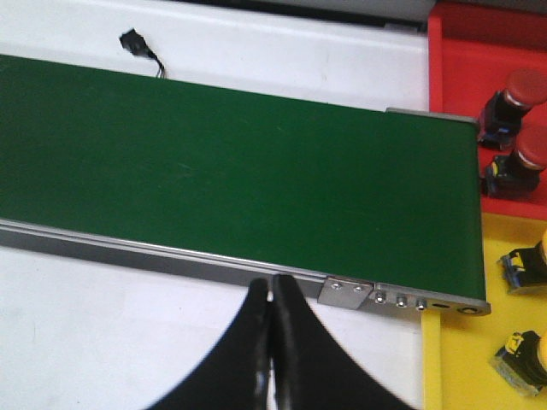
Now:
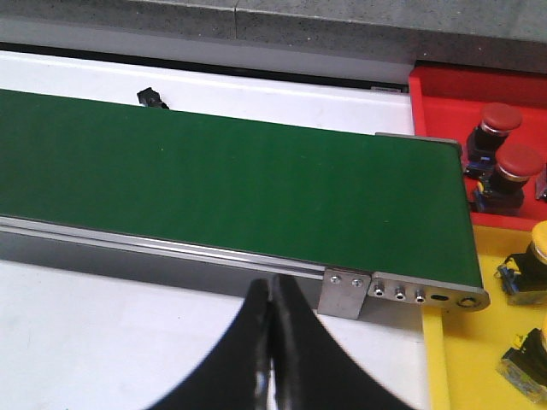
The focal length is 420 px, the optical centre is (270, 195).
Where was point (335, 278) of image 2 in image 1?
[336, 286]
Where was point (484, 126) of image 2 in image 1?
[507, 97]
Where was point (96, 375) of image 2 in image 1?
[103, 367]
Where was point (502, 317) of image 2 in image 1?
[500, 307]
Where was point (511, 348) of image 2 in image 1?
[505, 349]
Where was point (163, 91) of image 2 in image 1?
[148, 33]
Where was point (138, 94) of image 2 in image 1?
[121, 39]
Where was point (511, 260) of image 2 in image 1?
[517, 255]
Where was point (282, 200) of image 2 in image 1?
[283, 197]
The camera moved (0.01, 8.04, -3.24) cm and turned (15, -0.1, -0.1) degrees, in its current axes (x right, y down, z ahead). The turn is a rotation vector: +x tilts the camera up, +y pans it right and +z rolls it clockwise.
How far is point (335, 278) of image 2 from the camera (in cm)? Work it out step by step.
Same point in image 1: (336, 286)
Lens distortion: small
Without the rotation = (336, 286) rotated by (-15, 0.1, 0.1) degrees = (343, 411)
Shift in y = 411 - 278 = 133 px
Pixels from centre = 411 - 195 = 216 px
Depth = (focal length * move down - pixels from centre * move ahead) / shift = (420 * 8.04 - 216 * (-3.24)) / 133 = (3376.8 - (-699.84)) / 133 = 4076.64 / 133 = 30.7 cm
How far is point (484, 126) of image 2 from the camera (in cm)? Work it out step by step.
Same point in image 1: (507, 97)
Lens distortion: small
Without the rotation = (507, 97) rotated by (-15, 0.1, 0.1) degrees = (502, 209)
Shift in y = 209 - 126 = 83 px
Pixels from centre = 209 - 195 = 14 px
Depth = (focal length * move down - pixels from centre * move ahead) / shift = (420 * 8.04 - 14 * (-3.24)) / 83 = (3376.8 - (-45.36)) / 83 = 3422.16 / 83 = 41.2 cm
